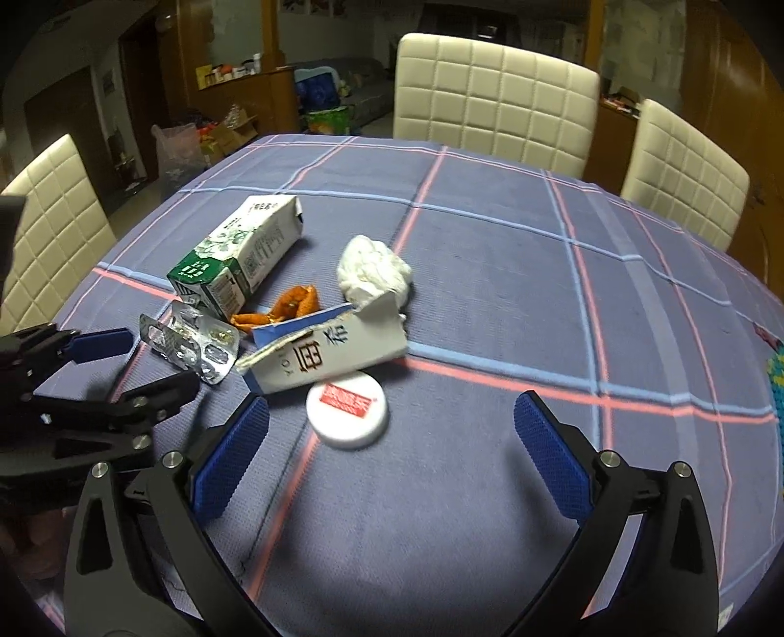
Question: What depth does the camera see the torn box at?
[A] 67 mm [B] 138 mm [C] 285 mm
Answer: B

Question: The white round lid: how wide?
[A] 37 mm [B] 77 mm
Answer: A

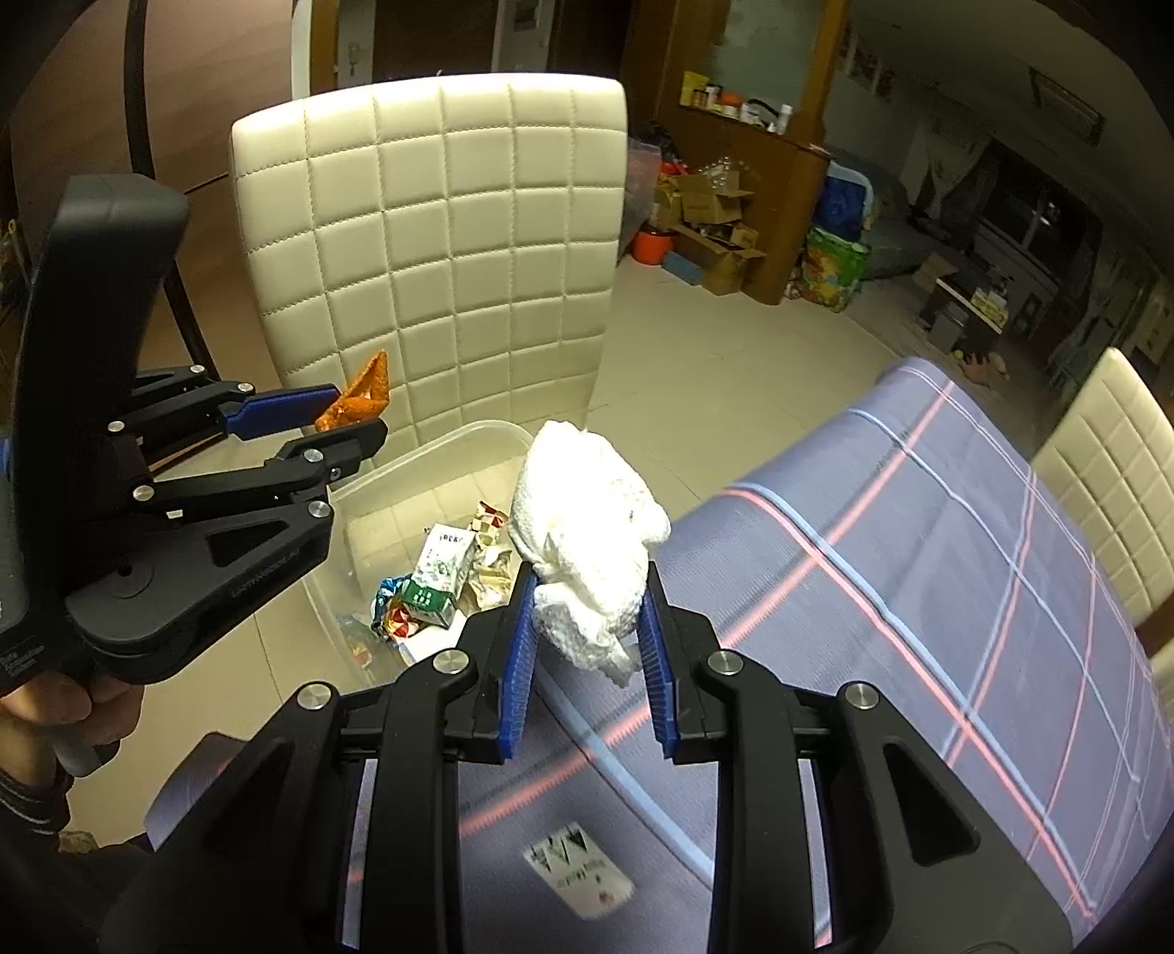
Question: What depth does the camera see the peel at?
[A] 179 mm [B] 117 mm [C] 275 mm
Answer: A

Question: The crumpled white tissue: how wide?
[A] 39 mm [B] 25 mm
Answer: A

